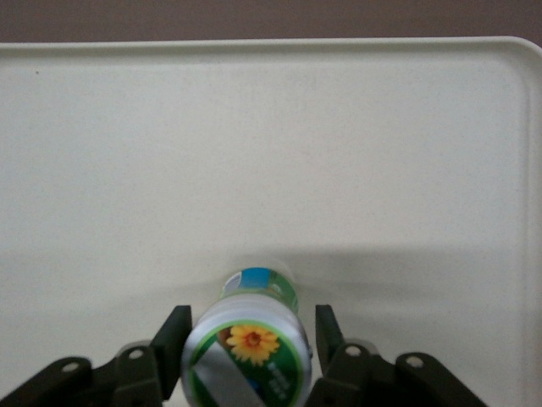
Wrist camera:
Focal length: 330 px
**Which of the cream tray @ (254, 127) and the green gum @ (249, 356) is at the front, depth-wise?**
The green gum

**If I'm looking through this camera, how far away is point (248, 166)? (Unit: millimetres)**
About 211 millimetres

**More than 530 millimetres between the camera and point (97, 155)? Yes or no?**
No

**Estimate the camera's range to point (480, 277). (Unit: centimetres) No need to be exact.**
About 21 centimetres

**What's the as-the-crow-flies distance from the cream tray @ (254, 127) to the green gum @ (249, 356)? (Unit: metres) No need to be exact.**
About 0.14 metres

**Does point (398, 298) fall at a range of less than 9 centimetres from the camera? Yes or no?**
No

